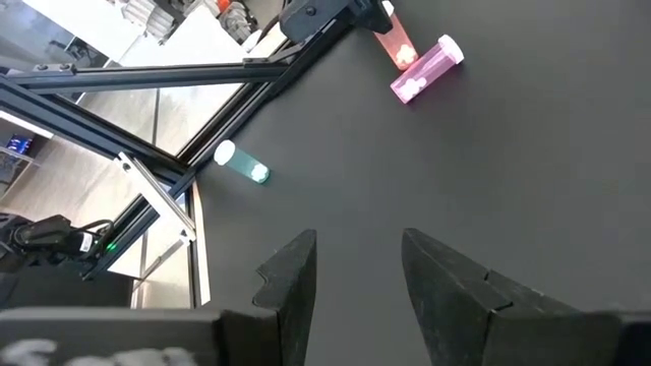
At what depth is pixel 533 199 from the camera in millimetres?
209

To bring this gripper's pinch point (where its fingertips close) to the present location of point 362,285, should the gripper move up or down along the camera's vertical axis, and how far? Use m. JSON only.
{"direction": "down", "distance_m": 0.060}

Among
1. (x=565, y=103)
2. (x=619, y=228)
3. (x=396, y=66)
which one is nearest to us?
(x=619, y=228)

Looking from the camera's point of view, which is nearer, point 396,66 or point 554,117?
point 554,117

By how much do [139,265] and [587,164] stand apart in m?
2.673

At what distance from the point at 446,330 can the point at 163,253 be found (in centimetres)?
244.7

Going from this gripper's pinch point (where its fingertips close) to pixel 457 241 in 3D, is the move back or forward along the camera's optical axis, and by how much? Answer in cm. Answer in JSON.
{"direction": "forward", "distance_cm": 11.8}

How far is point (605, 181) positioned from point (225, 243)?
1.161ft

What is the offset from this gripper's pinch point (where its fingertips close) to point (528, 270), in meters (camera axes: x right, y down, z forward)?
(0.110, 0.033, 0.085)

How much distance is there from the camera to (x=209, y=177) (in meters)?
0.477

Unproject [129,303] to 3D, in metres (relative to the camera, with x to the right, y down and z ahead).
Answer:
(-1.241, 0.747, 2.048)

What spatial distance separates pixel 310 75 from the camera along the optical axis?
0.422 metres

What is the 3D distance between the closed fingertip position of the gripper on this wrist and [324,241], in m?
0.192

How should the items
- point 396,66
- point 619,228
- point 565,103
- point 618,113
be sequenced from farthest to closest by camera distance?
point 396,66 → point 565,103 → point 618,113 → point 619,228

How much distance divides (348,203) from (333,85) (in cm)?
15.9

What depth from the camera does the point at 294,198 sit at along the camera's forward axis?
0.347 meters

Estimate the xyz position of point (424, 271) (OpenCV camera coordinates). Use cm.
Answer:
(2.6, 2.3, 8.6)

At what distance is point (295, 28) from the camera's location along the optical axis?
224 millimetres

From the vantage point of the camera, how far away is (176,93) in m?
3.201

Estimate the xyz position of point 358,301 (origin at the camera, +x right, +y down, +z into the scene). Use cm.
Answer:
(2.5, 9.0, 25.3)

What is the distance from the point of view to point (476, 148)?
9.70 inches

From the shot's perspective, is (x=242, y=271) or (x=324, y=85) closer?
(x=242, y=271)

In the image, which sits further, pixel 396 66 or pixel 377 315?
pixel 396 66

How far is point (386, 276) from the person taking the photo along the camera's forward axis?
0.815 feet

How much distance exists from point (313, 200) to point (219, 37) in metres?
2.055

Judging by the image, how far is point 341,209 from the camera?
30.1 cm

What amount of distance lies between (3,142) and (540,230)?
632.4cm
